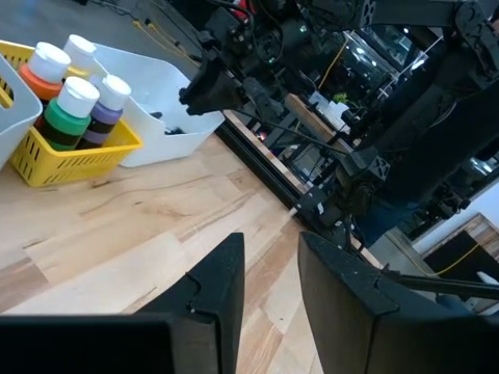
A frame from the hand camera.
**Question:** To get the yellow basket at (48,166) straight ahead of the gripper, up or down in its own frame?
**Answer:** Down.

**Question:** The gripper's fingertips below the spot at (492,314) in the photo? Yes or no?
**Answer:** No.

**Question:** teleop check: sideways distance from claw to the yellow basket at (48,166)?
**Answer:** 17.5 centimeters to the left.

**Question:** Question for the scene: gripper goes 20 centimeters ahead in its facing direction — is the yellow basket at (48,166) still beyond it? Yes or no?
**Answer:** No.

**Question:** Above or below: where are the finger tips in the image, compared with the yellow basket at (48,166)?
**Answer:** Below.

